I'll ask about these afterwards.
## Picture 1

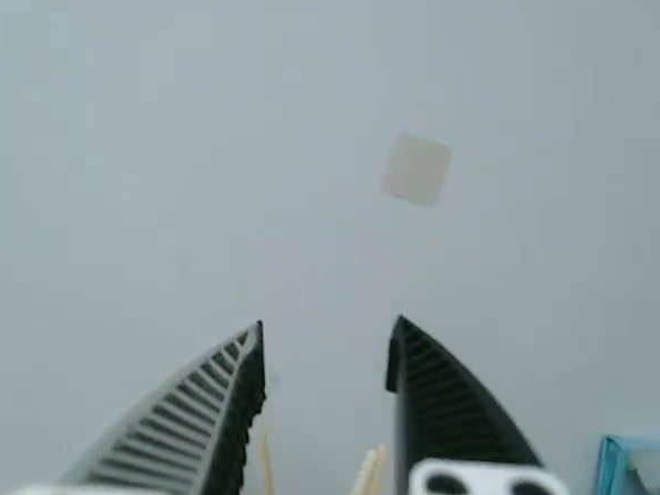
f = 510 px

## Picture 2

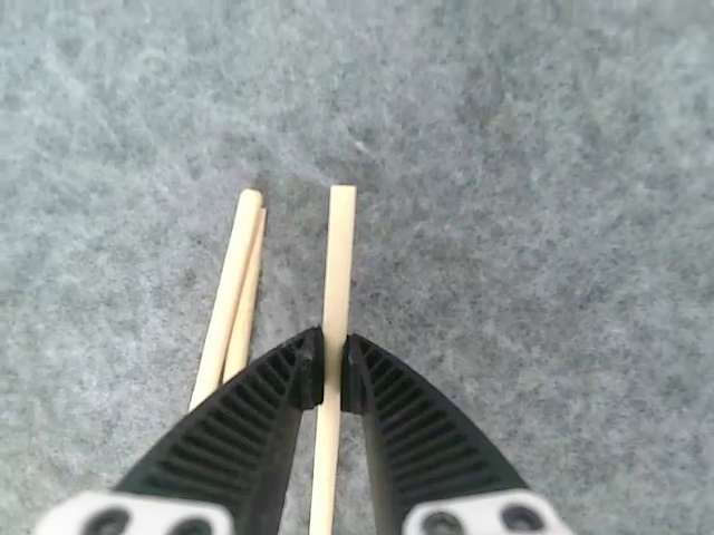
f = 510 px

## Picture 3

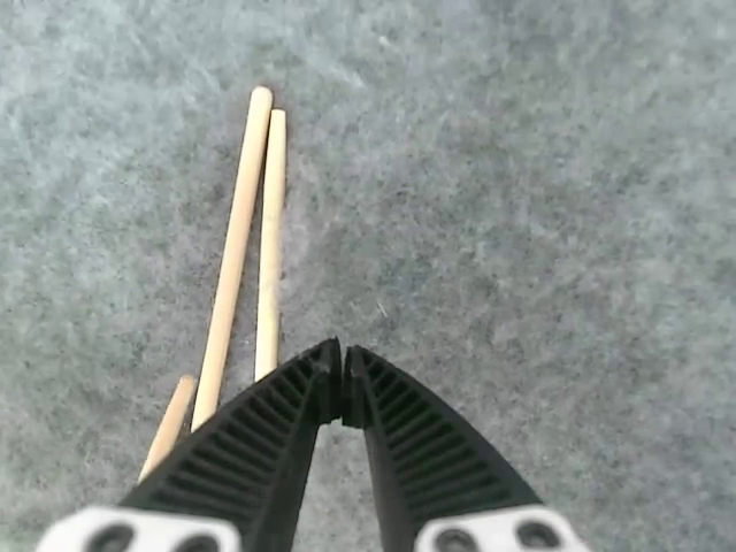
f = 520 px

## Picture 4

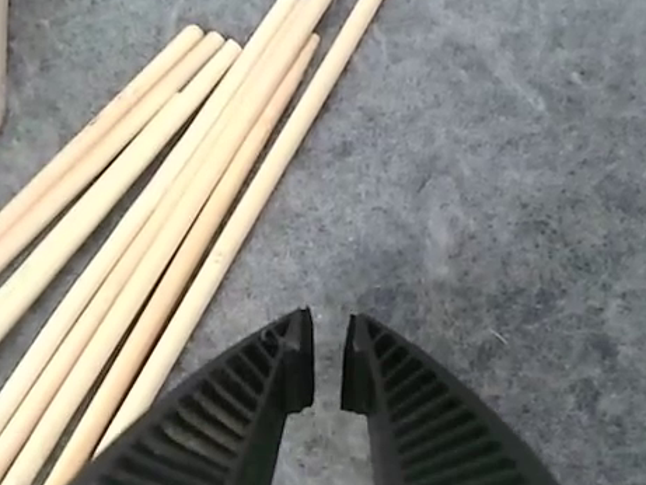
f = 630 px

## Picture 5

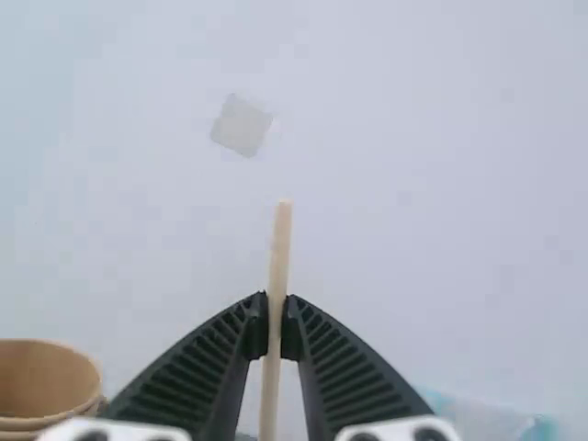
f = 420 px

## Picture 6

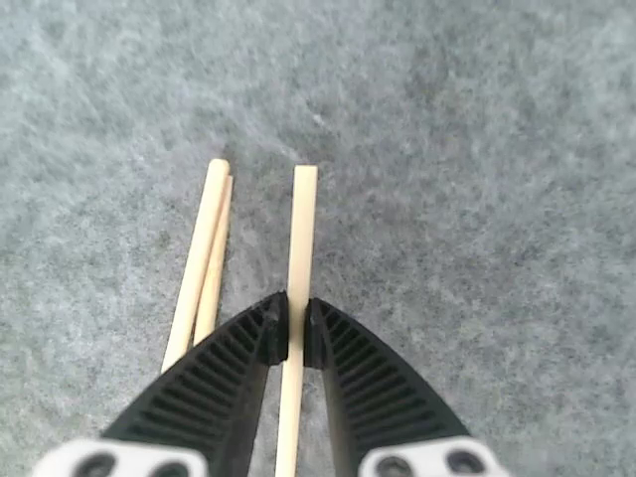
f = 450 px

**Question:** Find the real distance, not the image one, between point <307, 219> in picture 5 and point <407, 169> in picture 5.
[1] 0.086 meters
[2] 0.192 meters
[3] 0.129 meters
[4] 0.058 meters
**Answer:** [3]

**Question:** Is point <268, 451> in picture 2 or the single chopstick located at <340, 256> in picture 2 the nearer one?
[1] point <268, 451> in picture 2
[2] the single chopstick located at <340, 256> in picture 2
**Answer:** [1]

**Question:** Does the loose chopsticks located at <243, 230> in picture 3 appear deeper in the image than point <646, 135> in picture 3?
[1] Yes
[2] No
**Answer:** [1]

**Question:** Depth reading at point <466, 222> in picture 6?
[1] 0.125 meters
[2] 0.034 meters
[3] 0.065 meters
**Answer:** [1]

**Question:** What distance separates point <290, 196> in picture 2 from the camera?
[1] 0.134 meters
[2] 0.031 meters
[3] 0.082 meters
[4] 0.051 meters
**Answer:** [1]

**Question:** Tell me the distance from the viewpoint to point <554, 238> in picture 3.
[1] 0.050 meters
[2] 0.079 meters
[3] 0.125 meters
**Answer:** [3]

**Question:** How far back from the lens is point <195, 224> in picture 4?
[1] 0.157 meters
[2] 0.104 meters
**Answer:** [1]

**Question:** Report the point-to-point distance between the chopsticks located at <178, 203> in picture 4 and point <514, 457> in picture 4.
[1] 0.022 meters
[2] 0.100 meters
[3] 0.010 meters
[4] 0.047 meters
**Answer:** [2]

